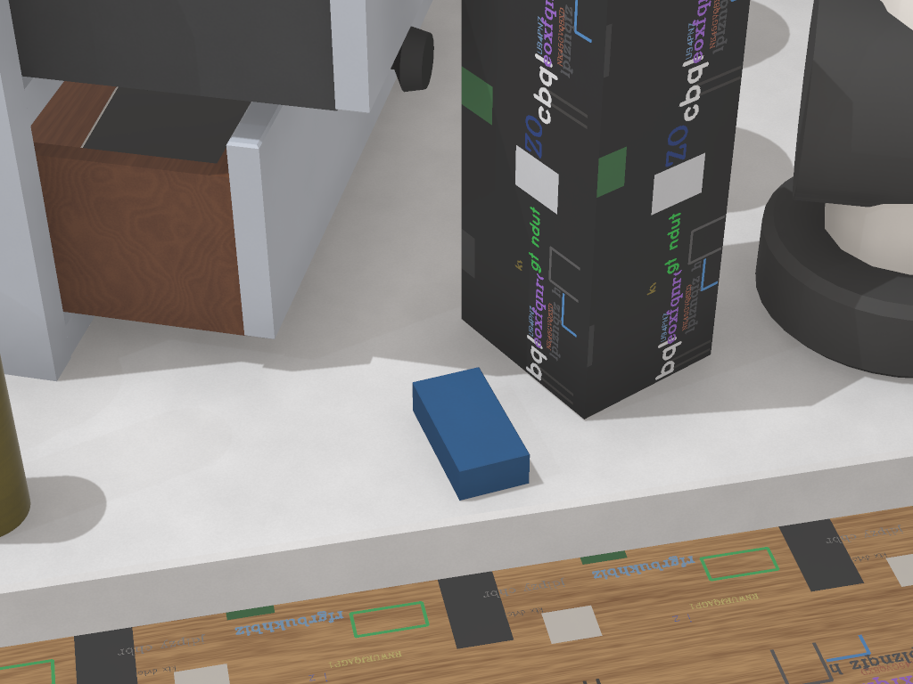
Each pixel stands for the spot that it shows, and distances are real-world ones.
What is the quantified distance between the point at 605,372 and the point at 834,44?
0.144m

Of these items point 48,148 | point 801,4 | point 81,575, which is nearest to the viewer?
point 81,575

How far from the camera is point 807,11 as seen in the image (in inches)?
36.34

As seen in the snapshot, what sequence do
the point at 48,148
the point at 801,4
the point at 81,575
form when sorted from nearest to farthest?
the point at 81,575, the point at 48,148, the point at 801,4

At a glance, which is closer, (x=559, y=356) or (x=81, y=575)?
(x=81, y=575)

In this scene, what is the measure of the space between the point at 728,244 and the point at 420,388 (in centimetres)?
17.2

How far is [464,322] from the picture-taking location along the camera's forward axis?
72.0 centimetres

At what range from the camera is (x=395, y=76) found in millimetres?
835

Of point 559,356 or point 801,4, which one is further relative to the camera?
point 801,4

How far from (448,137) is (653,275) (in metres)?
0.204

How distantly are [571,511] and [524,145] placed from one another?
0.431 feet

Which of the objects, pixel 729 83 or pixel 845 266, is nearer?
pixel 729 83

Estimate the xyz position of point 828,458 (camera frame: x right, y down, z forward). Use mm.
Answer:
(136, 43, 657)

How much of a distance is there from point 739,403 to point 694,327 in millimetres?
34

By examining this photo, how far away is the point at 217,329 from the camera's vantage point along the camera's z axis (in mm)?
691

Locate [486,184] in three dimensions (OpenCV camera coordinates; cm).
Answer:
(1.1, -5.8, 66.6)

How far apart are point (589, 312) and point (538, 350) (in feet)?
0.149

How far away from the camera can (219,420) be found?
674mm

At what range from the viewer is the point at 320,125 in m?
0.712

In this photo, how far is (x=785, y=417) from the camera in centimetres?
67.5

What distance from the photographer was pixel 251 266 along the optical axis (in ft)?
2.184

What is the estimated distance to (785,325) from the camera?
2.323ft

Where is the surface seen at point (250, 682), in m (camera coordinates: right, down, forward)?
(-0.160, 0.264, 1.392)
